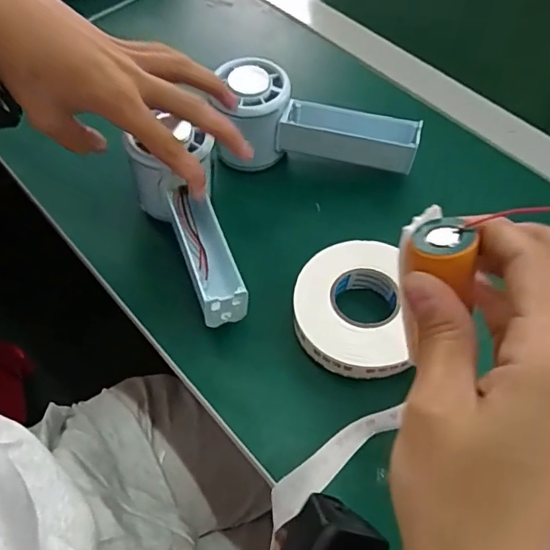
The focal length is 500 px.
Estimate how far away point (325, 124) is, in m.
0.339
